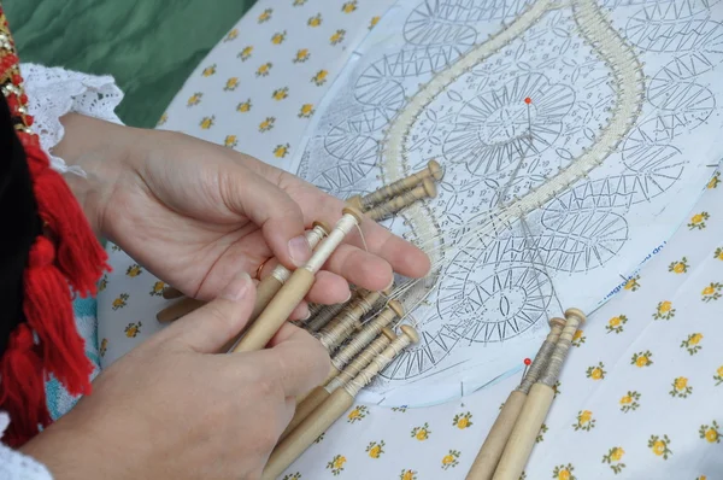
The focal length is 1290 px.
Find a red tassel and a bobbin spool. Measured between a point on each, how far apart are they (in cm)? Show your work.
Red tassel: pixel (66, 226), depth ≈ 57.6 cm
Bobbin spool: pixel (297, 286), depth ≈ 61.5 cm
Difference across the image ≈ 10.5 cm
Depth difference = 61.5 − 57.6 = 3.9 cm
Total distance = √(difference across the image² + depth difference²) = √(10.5² + 3.9²) = 11.2 cm
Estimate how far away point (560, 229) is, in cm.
66.4
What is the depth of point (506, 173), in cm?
70.0
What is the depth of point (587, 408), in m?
0.598
